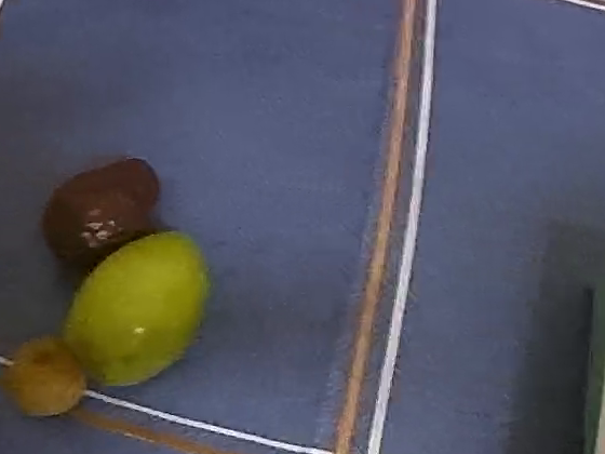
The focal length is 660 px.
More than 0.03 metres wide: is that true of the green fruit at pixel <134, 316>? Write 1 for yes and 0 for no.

1

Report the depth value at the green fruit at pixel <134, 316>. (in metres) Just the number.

0.186

